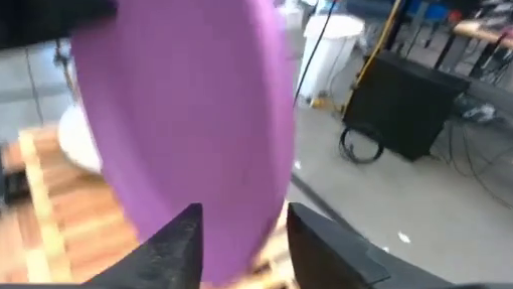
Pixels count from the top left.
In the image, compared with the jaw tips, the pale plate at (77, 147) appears higher.
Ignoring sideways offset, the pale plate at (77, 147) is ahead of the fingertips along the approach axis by 286mm.
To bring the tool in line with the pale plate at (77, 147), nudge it left.
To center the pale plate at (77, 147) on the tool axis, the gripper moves 184mm left and 71mm down.
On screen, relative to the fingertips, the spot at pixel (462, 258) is lower.
